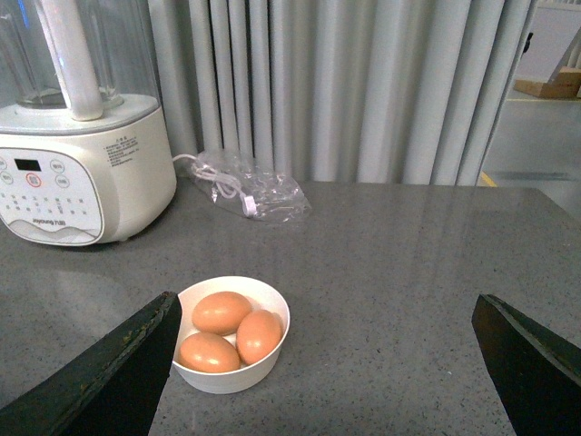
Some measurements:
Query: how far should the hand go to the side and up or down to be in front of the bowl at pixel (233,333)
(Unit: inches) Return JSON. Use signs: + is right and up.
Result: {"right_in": -2.6, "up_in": -8.0}
